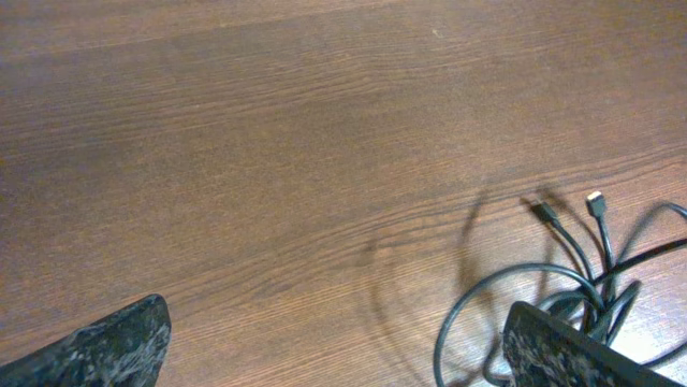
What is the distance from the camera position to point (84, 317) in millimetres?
278

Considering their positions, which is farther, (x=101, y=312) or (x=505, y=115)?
(x=505, y=115)

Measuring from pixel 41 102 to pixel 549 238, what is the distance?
507mm

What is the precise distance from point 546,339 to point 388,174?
0.897ft

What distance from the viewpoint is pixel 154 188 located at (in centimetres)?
31.2

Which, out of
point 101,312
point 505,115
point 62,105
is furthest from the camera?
point 505,115

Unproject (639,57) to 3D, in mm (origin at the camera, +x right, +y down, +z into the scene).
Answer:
(374, -173, 437)

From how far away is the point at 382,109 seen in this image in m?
0.366

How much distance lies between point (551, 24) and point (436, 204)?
292 mm

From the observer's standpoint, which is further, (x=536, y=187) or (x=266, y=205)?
(x=536, y=187)

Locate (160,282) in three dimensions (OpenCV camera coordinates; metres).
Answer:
(-0.155, 0.074, 0.292)

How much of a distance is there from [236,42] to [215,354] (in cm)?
30.1

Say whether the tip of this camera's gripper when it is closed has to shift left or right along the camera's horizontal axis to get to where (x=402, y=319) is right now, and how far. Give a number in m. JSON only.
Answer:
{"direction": "right", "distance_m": 0.053}

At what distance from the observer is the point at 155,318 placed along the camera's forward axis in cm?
8.6

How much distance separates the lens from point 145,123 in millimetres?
327

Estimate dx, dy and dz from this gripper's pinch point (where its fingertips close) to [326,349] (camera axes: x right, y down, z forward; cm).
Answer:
(-1.4, 9.9, 20.1)

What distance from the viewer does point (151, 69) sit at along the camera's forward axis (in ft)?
1.125

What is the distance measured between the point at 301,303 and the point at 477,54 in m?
0.336

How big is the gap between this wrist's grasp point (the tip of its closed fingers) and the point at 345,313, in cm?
22.3

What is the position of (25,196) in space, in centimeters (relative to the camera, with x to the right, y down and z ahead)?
(-27.4, 0.2, 29.6)

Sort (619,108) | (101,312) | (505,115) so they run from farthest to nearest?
(619,108) → (505,115) → (101,312)

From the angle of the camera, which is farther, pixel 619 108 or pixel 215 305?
pixel 619 108

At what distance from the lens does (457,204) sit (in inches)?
13.73

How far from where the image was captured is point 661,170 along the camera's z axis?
395 mm

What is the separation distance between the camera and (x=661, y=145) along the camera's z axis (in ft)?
1.328

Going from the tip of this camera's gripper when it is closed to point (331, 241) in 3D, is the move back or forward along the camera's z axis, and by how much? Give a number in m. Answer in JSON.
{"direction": "forward", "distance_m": 0.226}

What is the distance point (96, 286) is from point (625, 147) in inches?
21.86
